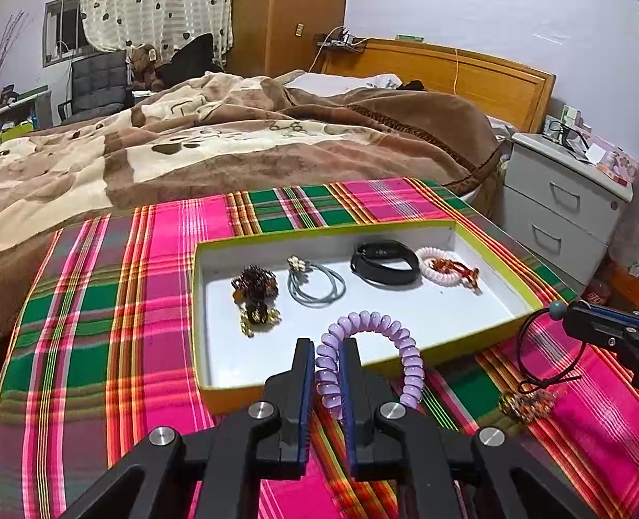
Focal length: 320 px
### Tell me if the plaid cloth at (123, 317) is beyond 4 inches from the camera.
yes

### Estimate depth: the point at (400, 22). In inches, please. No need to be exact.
56

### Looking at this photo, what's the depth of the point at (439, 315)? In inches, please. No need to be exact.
10

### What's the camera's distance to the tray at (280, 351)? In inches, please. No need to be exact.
9

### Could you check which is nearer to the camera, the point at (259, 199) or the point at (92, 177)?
point at (259, 199)

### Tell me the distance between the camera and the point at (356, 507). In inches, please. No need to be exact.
5

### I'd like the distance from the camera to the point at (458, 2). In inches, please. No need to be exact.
43

